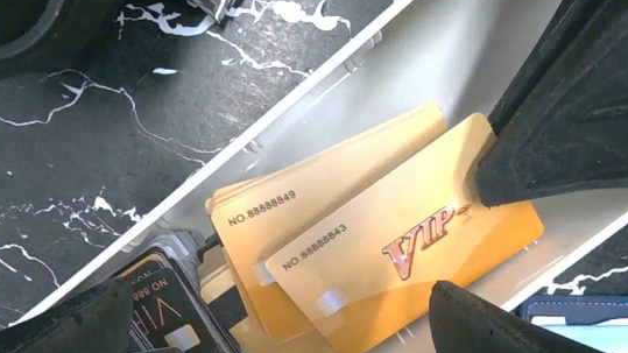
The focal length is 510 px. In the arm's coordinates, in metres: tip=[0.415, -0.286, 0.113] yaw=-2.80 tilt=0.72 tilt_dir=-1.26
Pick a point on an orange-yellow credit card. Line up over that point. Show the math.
Orange-yellow credit card: at (413, 234)
Where the gripper would land: (276, 270)
Error right in the image ~ 0.047 m
Error up in the image ~ 0.012 m
Image right, in the arm's axes = (cos(yaw), sin(yaw)) = (cos(-2.80), sin(-2.80)) = (-0.942, -0.335)
Image up, in the arm's axes = (-sin(yaw), cos(yaw)) = (0.335, -0.942)
Move = error right * image right + error up * image up = 0.047 * (-0.942, -0.335) + 0.012 * (0.335, -0.942) = (-0.040, -0.027) m
New position = tip + move = (0.415, -0.286) + (-0.040, -0.027) = (0.375, -0.313) m
Length of the move = sqrt((-0.040)**2 + (-0.027)**2) = 0.048 m
Lined up before moving (within 0.02 m)? 0.048 >= 0.02, so no
